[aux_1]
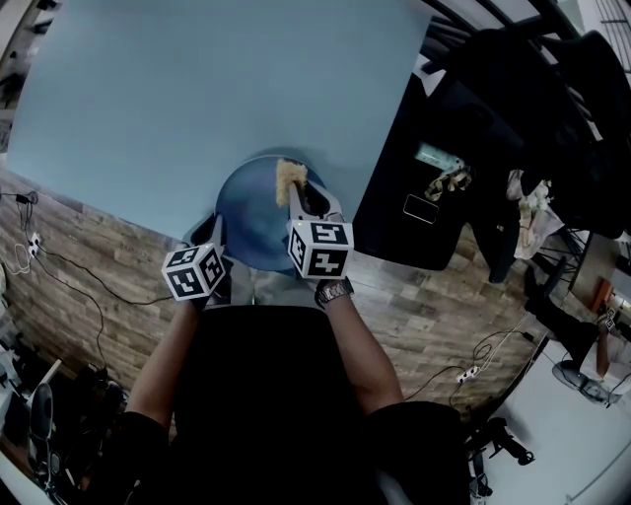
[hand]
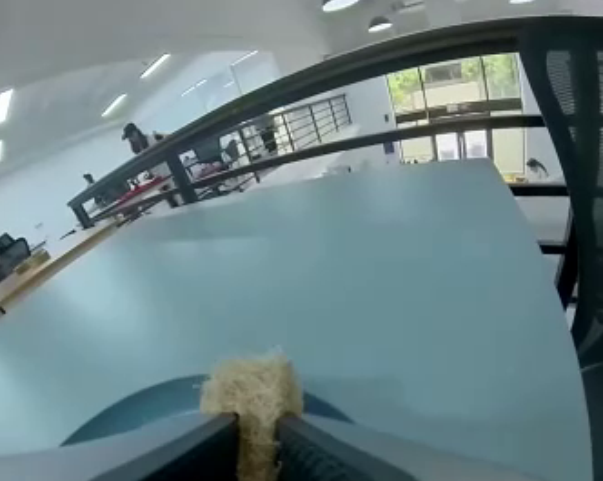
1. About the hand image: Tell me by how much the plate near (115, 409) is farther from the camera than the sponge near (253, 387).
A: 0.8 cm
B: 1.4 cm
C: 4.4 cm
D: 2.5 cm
C: 4.4 cm
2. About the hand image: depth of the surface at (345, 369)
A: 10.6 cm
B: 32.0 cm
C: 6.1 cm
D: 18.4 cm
D: 18.4 cm
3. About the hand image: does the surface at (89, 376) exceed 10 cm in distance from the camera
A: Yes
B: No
A: Yes
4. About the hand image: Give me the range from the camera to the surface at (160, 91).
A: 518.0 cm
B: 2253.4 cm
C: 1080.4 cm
A: 518.0 cm
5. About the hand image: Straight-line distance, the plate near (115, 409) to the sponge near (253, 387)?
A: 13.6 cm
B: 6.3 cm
A: 13.6 cm
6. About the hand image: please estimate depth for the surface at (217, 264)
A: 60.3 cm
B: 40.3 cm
B: 40.3 cm
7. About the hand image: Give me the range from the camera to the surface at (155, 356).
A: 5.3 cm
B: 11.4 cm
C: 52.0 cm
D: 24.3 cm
D: 24.3 cm
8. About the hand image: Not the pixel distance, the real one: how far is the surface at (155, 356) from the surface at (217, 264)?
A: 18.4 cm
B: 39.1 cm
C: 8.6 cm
A: 18.4 cm
